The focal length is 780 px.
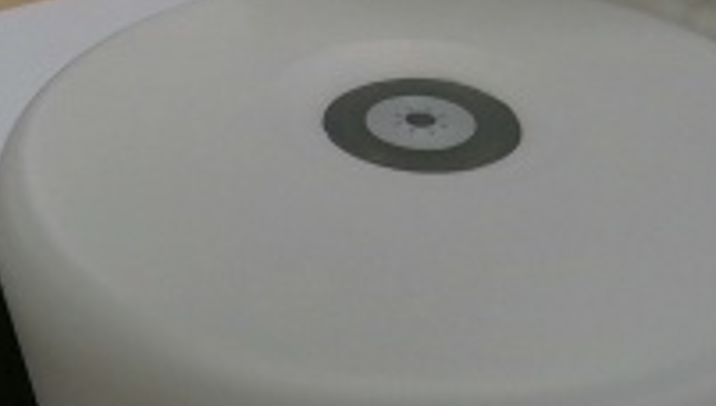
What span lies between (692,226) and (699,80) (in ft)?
0.079

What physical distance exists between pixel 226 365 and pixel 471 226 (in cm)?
2.2

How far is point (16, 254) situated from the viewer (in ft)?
0.198

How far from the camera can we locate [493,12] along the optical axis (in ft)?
0.295

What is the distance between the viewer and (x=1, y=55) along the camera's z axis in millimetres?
346

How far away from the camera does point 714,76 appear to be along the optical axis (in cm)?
8.0

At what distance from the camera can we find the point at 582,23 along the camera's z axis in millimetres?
88

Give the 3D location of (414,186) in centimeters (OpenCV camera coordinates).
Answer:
(0.5, -0.1, 6.4)

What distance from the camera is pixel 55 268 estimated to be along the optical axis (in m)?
0.057

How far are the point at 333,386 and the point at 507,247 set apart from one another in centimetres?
1.8

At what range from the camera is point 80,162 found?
66 millimetres

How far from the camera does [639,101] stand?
7.5 centimetres

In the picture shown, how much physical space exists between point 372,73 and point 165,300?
0.036m

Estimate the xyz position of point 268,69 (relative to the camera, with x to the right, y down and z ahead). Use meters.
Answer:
(-0.009, -0.014, 0.079)

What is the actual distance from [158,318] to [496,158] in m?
0.032

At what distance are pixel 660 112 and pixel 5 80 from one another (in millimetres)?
315

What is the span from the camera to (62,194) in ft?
0.205

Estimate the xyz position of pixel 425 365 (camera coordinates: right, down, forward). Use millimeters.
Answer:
(4, 10, 50)
